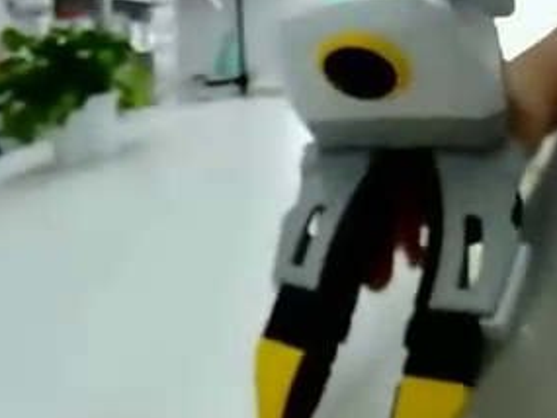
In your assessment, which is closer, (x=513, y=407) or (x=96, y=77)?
(x=513, y=407)

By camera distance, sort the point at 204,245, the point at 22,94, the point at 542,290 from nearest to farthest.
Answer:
the point at 542,290 → the point at 204,245 → the point at 22,94

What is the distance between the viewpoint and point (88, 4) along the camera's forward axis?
9.839ft

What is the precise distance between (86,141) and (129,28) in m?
3.413

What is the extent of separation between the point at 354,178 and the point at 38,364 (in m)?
0.201

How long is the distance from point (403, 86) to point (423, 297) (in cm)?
6.6

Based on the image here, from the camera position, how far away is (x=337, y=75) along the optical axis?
0.407ft

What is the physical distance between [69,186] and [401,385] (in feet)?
1.991

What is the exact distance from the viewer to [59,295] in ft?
0.904

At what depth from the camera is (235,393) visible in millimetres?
181

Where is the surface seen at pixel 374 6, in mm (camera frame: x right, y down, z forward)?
(25, -58, 105)

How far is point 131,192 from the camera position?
0.516 meters

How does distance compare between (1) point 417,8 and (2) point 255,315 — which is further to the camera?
(2) point 255,315

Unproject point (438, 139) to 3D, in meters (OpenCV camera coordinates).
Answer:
(0.056, -0.027, 0.139)

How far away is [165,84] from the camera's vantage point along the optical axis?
4.218 m

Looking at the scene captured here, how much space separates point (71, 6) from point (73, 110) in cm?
301.3

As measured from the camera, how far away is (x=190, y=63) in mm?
4818

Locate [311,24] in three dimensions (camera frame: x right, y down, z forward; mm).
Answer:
(9, -55, 115)

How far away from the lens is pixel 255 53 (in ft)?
16.039

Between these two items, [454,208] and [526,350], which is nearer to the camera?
[454,208]

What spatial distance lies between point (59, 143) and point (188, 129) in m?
0.353

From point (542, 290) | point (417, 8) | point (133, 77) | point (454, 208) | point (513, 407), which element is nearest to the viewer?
point (417, 8)

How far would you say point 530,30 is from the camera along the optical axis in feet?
13.089
